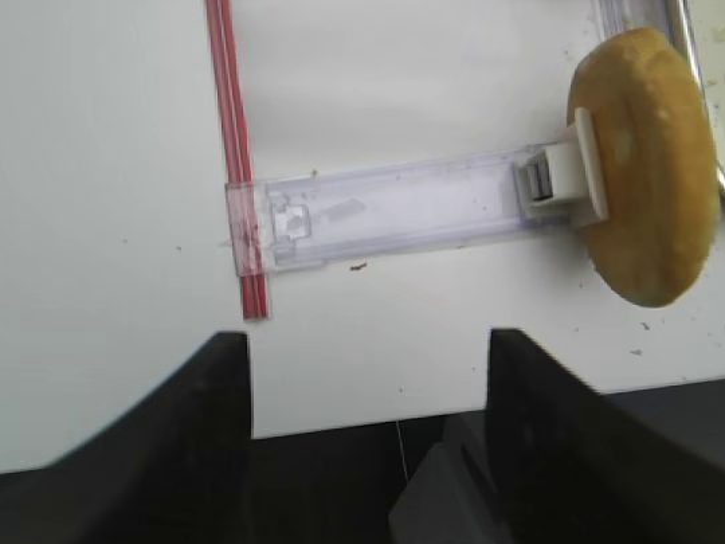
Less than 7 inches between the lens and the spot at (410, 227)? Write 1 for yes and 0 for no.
0

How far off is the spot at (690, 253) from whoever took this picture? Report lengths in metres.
0.186 metres.

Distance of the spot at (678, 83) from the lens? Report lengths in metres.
0.181 metres.

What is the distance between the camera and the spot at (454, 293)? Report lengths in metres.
0.275 metres.

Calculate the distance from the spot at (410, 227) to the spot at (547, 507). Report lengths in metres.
0.190 metres.

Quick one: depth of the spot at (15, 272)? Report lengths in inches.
10.9 inches.

